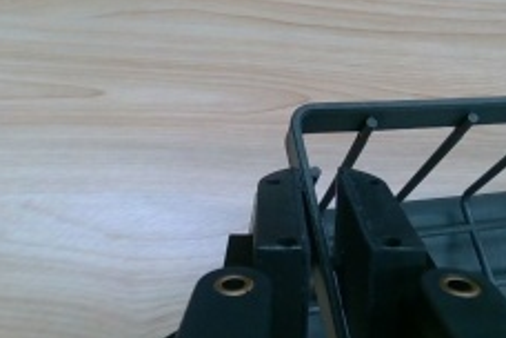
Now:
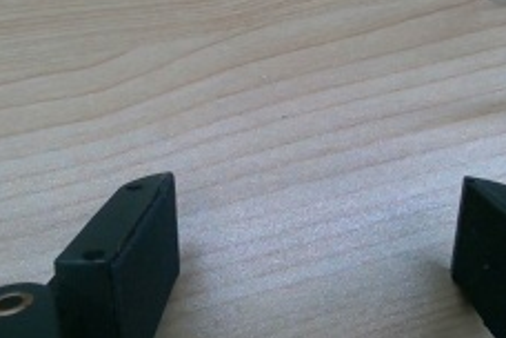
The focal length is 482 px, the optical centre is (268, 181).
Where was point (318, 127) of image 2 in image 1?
out of view
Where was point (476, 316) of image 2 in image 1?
on the gripper
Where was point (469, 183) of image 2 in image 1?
on the gripper
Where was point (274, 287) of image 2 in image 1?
out of view
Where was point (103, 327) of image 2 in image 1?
on the gripper
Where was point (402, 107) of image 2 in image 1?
out of view
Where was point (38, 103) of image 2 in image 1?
out of view
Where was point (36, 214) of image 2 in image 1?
out of view
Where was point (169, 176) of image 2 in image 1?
on the gripper
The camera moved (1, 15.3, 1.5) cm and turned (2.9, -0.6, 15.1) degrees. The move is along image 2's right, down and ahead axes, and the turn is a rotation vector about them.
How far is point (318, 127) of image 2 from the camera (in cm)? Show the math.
Match in image 1: out of view, so can't triangulate
Depth by eye ~ 12.7 cm
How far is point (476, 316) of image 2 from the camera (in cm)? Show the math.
Match in image 1: it moves with the camera, so can't triangulate
Depth by eye ~ 10.4 cm
